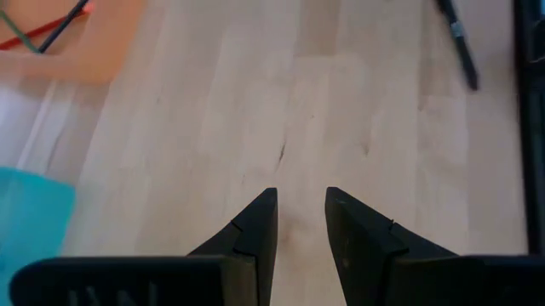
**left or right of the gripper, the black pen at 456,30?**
Right, that's it.

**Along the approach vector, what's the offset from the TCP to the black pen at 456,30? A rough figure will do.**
Estimated 24 cm.

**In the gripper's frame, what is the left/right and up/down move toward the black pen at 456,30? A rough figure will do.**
Shift 19 cm to the right and 8 cm up.

